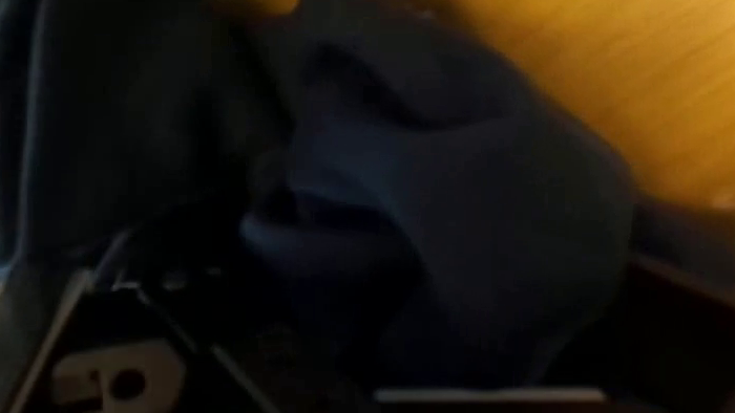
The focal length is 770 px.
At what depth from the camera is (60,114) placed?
0.385 feet

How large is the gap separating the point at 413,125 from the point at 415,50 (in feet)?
0.04

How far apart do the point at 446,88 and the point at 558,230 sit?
0.03m

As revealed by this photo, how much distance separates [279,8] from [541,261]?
0.222ft

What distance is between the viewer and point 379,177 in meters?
0.13

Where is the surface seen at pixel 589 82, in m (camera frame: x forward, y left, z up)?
(0.150, -0.041, 0.024)

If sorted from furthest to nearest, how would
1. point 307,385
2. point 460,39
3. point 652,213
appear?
point 652,213, point 460,39, point 307,385

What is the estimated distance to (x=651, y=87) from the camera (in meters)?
0.15

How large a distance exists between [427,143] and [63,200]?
2.38 inches

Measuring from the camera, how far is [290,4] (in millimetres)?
147

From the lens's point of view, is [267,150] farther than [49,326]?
Yes

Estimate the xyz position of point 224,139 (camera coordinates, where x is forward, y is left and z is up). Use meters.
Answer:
(0.141, 0.027, 0.012)

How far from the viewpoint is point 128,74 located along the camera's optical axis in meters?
0.12

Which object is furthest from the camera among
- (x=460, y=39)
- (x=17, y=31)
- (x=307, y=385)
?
(x=460, y=39)

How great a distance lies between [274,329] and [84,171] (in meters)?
0.05

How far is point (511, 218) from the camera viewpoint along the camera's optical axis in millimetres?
126

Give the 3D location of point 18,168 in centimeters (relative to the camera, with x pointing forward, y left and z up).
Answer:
(12.0, 5.7, 0.6)

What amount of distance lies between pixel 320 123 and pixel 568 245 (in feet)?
0.15

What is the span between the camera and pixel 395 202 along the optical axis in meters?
0.12

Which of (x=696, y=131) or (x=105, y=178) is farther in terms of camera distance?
(x=696, y=131)

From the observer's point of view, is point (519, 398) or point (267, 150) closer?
point (519, 398)

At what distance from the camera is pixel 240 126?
14.0cm

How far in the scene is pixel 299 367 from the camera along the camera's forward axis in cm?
9.4
